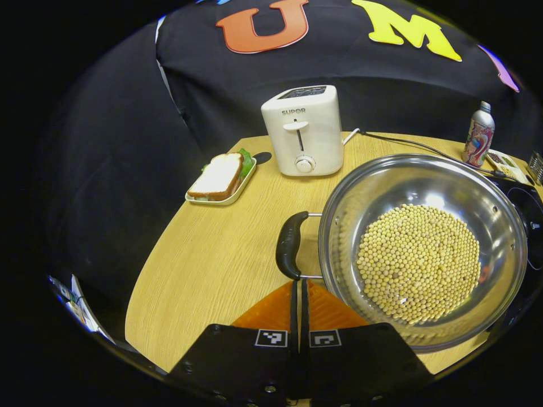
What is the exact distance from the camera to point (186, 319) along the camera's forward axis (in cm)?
18.2

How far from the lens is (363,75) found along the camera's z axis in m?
0.344

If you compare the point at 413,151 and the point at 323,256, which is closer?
the point at 323,256

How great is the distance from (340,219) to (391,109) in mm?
493

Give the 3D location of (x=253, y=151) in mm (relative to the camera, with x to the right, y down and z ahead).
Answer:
(-51, -151, 450)

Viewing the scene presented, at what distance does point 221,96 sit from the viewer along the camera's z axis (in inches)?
19.74

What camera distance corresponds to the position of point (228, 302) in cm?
19.1

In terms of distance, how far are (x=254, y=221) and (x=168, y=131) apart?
53.3 centimetres

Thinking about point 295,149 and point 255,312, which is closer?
point 255,312

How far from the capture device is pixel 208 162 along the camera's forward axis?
0.672 meters

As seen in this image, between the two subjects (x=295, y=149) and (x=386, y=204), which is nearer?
(x=386, y=204)

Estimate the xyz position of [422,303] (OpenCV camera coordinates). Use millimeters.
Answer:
(152, 123, 112)

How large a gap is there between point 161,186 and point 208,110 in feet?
1.112

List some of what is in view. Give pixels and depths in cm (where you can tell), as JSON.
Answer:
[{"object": "black induction cooktop", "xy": [534, 226]}, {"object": "wooden table", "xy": [203, 271], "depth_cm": 23.4}, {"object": "tray", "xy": [225, 202], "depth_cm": 31.1}, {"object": "wide steel pot", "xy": [424, 169], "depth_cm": 17.3}, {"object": "white toaster", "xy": [304, 131], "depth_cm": 24.6}, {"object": "metal bottle", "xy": [478, 135]}]

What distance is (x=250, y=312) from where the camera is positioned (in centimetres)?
9.3

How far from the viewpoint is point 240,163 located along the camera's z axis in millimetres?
349

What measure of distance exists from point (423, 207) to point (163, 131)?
0.741 m

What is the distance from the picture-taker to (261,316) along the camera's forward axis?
0.289 ft
